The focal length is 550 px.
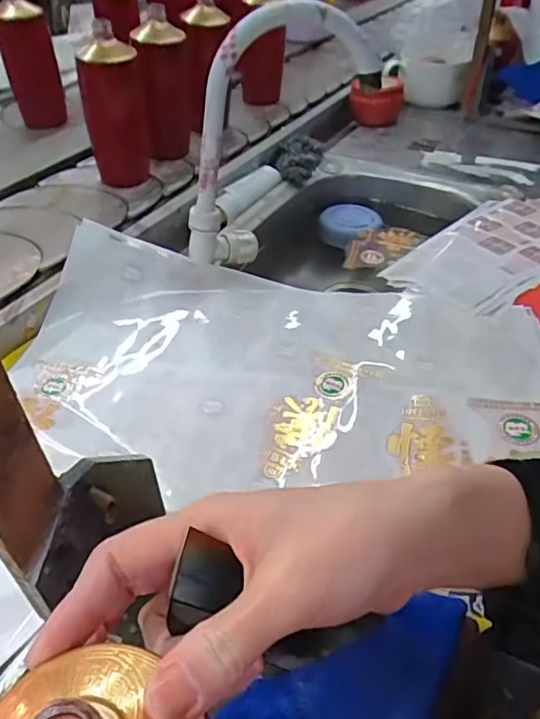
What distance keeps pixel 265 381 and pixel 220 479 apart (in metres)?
0.118

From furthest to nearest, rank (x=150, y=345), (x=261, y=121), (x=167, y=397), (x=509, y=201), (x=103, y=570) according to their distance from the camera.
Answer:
1. (x=261, y=121)
2. (x=509, y=201)
3. (x=150, y=345)
4. (x=167, y=397)
5. (x=103, y=570)

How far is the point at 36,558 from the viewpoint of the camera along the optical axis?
0.985 feet

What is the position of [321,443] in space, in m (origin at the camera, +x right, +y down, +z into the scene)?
(0.044, 0.073, 0.477)

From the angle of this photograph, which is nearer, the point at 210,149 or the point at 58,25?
the point at 210,149

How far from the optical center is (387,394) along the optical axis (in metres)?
0.511

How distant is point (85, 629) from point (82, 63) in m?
0.718

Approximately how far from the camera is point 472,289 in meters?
0.654

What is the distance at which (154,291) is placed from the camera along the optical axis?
2.053ft

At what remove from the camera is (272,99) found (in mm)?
1059

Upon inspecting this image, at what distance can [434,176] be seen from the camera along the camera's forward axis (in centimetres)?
93.4

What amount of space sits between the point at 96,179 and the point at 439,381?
578mm

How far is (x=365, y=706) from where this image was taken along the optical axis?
0.976ft

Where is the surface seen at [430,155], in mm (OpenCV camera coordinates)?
(296, -378, 1020)

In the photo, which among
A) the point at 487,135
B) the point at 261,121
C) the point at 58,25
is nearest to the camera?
the point at 261,121

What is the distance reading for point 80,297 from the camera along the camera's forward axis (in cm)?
60.8

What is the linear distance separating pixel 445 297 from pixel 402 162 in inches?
17.27

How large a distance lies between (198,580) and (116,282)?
1.526ft

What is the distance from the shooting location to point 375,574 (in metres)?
0.200

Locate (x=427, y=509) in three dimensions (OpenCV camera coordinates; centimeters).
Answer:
(6.3, 6.1, 22.3)

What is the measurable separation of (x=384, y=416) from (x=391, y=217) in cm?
55.1

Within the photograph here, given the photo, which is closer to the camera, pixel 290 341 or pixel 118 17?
pixel 290 341

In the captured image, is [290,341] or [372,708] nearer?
[372,708]
